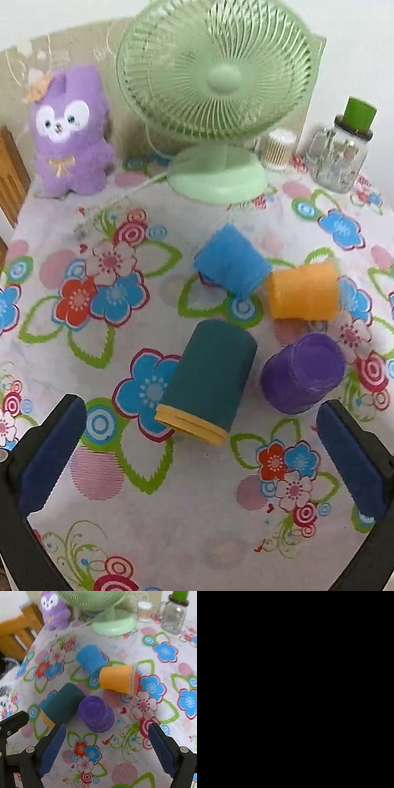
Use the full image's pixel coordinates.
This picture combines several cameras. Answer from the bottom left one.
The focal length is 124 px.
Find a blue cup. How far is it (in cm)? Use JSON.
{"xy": [90, 661], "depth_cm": 30.1}
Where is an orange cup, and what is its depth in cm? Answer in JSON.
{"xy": [117, 679], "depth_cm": 26.4}
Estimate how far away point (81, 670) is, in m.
0.359
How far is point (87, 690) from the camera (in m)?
0.328
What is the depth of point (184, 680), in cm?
30.4
